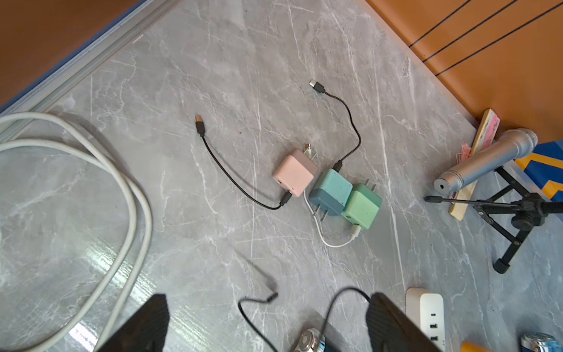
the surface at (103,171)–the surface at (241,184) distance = 15.5 cm
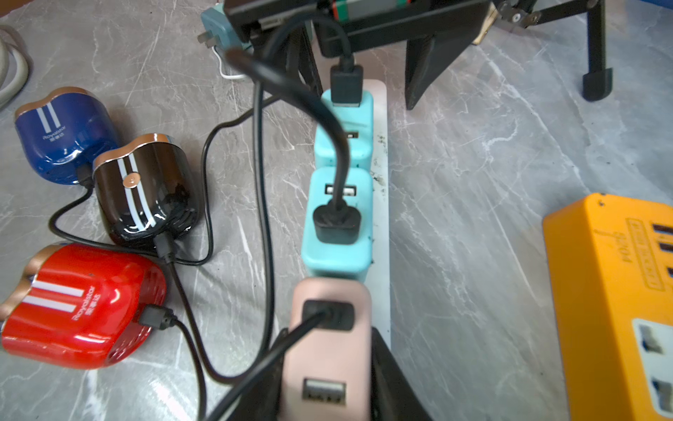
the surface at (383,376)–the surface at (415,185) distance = 12.9 cm
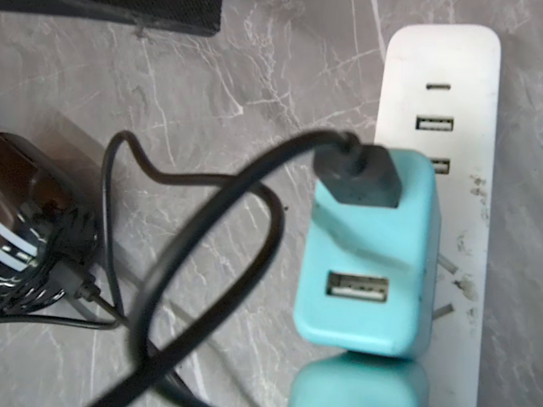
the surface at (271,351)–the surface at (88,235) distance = 8.7 cm
